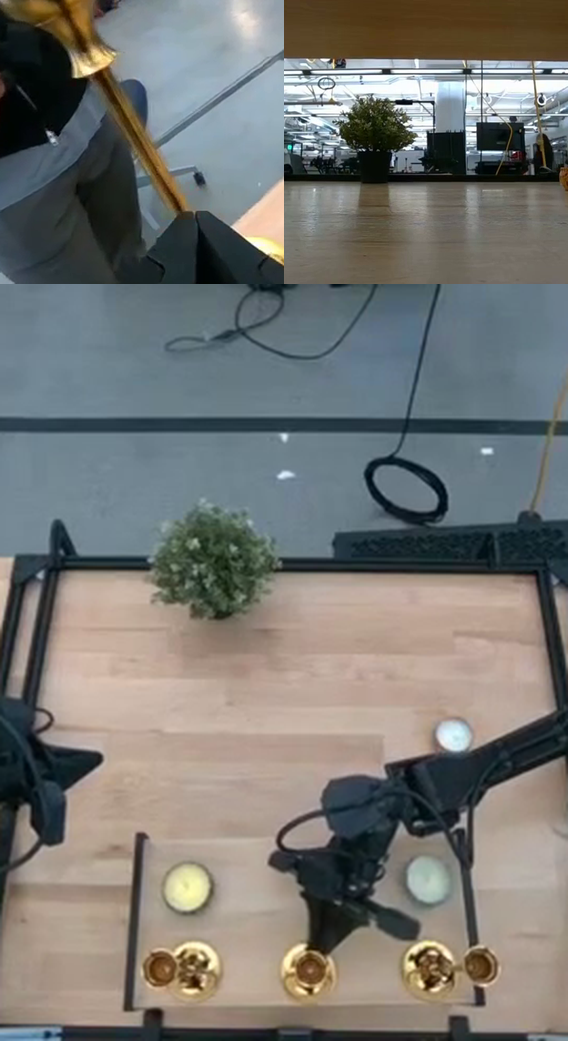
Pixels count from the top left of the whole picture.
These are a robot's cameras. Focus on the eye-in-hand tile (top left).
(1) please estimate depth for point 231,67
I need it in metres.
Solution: 2.36 metres
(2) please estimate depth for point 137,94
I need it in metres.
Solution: 1.51 metres
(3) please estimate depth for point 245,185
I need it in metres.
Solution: 1.50 metres
